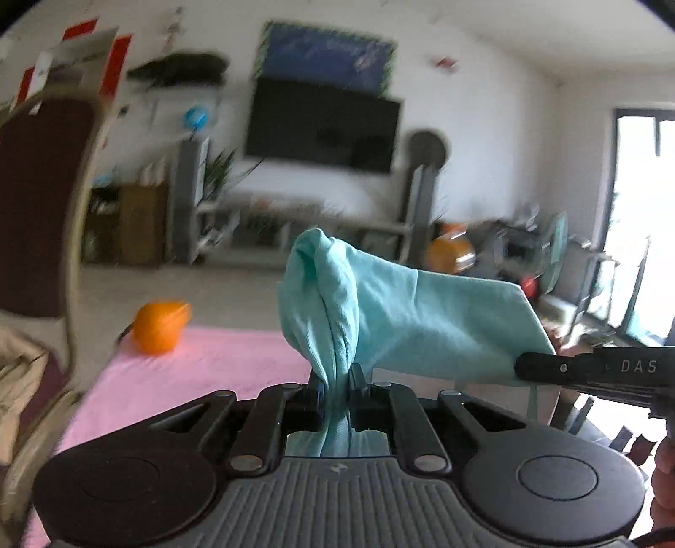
point [186, 250] depth estimate: 2.1 m
the pink blanket seen at [203, 358] depth: 0.5 m
which farther the teal garment seen at [422, 321] vs point [122, 262]: point [122, 262]
range the pink blanket seen at [203, 358] to the teal garment seen at [422, 321]: 0.4 m
point [338, 53] camera range: 1.9 m
